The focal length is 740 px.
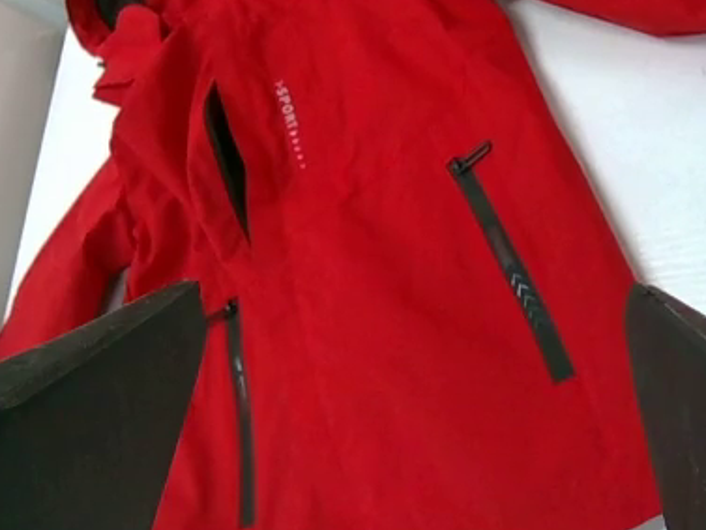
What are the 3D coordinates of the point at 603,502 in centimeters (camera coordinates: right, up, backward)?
(13.5, -12.8, -39.1)

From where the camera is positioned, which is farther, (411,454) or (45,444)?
(411,454)

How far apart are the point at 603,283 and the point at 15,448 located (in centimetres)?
38.0

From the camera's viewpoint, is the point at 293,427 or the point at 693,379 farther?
the point at 293,427

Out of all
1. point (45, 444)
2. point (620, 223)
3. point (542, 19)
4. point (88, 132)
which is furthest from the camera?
point (88, 132)

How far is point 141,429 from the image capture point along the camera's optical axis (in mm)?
126

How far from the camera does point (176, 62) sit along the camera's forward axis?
0.679 meters

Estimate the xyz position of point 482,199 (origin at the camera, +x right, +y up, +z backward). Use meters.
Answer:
(0.088, 0.044, -0.489)

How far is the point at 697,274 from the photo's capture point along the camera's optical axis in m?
0.398

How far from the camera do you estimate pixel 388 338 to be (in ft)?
1.663

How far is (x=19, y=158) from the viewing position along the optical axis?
0.992m

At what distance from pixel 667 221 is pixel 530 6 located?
0.661 ft

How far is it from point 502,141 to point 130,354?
40.3 cm

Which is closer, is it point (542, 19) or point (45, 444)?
point (45, 444)

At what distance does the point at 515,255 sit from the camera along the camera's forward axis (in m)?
0.464

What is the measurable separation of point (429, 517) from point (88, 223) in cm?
42.8

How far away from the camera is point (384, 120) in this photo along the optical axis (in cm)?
55.3

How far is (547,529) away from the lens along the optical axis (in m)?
0.407

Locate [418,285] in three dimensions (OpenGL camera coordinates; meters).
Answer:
(0.046, -0.014, -0.504)

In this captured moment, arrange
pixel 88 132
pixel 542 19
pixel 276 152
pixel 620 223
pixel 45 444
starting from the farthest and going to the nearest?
pixel 88 132, pixel 276 152, pixel 542 19, pixel 620 223, pixel 45 444

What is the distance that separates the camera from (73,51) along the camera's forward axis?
3.137ft

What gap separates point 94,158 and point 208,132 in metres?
0.275

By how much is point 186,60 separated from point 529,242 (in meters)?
0.384
